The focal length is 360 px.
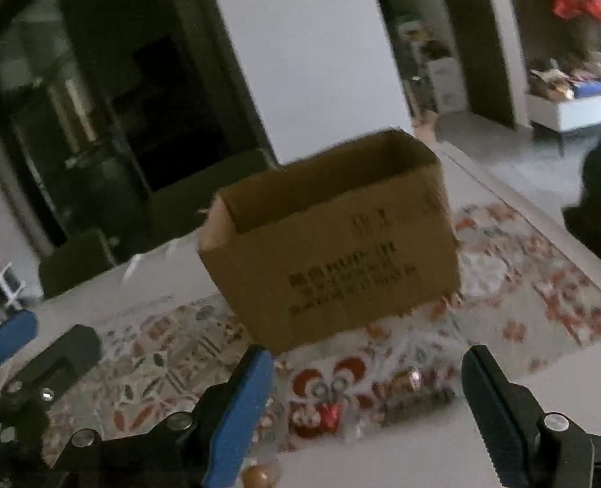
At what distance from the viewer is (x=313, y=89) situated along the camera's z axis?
1.356 metres

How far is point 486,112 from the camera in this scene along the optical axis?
281.0 cm

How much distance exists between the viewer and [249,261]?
31.5 cm

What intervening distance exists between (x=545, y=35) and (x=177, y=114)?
2.379 meters

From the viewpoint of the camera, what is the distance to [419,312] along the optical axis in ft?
1.148

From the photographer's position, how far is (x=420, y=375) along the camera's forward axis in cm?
27.2

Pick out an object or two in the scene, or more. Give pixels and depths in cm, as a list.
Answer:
- box (333, 243): 30.9 cm

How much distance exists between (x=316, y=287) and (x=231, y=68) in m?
1.262

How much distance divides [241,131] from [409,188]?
1.392m

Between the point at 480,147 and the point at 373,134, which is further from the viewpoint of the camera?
the point at 480,147

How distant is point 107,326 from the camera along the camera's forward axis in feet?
2.019

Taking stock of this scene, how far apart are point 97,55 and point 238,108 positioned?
819 millimetres

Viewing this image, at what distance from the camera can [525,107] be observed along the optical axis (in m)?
2.088

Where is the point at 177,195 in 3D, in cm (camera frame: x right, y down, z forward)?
(-31.3, -12.1, 86.4)

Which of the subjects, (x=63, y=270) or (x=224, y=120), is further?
(x=224, y=120)

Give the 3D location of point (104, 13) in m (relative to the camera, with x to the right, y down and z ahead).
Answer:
(-1.006, -1.085, 1.267)

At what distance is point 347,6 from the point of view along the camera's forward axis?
1.181 metres
